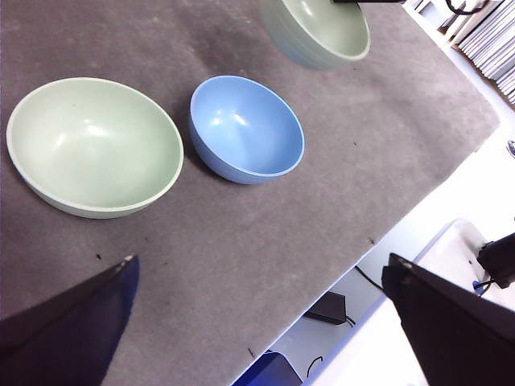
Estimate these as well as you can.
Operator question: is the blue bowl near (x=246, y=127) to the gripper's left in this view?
Yes.
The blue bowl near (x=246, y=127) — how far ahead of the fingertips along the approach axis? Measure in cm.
34.5cm.
